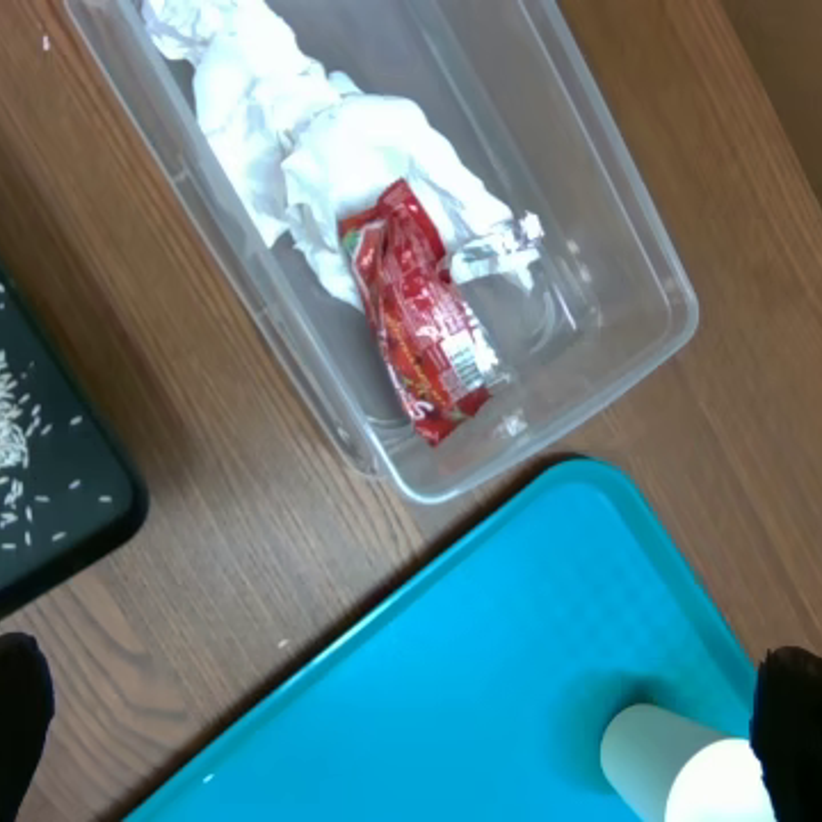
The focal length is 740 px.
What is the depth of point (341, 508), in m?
0.429
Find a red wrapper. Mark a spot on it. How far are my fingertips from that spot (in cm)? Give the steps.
Where the fingertips would meet: at (396, 675), depth: about 9.5 cm
Red wrapper: at (439, 355), depth: about 41.1 cm
Ahead = object depth - fingertip depth = 41.1 - 9.5 = 31.6 cm
Right of the fingertips: about 2.0 cm
Down from the fingertips: about -6.6 cm
Distance = sqrt(ahead^2 + right^2 + down^2) = sqrt(31.6^2 + 2.0^2 + (-6.6)^2) = 32.3 cm
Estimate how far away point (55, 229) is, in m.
0.386
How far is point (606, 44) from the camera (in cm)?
48.5
